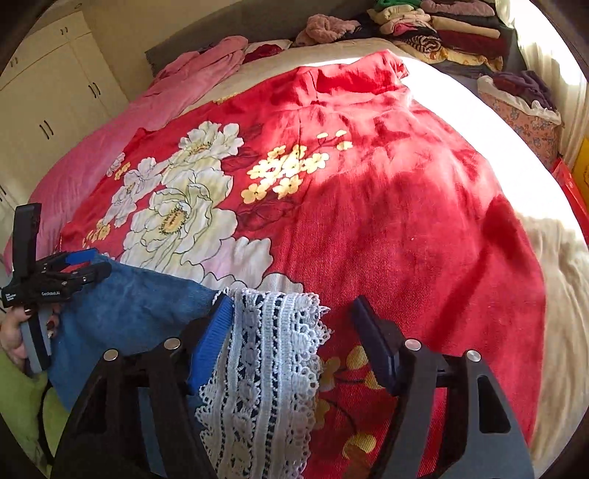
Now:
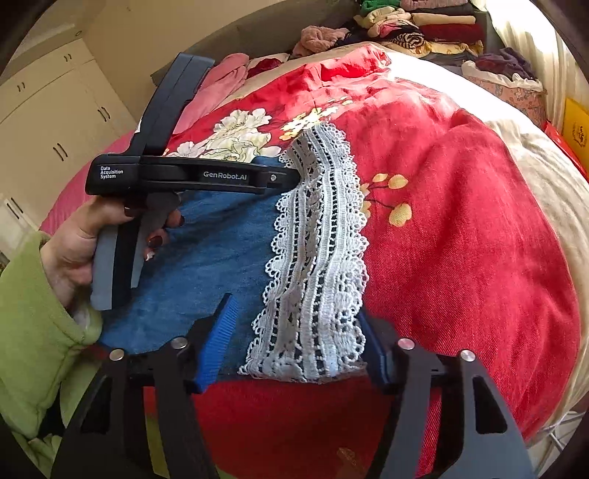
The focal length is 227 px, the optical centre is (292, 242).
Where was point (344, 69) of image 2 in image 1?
[347, 79]
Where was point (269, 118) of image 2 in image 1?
[240, 144]
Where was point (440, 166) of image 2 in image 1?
hidden
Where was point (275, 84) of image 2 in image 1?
[257, 91]
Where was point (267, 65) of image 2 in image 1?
[265, 51]
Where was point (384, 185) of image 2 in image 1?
[358, 381]
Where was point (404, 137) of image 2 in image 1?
[417, 273]
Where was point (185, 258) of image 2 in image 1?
hidden
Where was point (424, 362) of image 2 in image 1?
on the gripper
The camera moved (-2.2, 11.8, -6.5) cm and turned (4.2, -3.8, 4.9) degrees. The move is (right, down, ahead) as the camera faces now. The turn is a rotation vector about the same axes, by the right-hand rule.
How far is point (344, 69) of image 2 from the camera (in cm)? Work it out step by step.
In image 1: (347, 79)
Lens distortion: too large to triangulate
Depth by eye ≈ 36.4 cm
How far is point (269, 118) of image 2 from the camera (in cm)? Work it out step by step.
In image 1: (240, 144)
Lens distortion: too large to triangulate
Depth by eye ≈ 37.2 cm
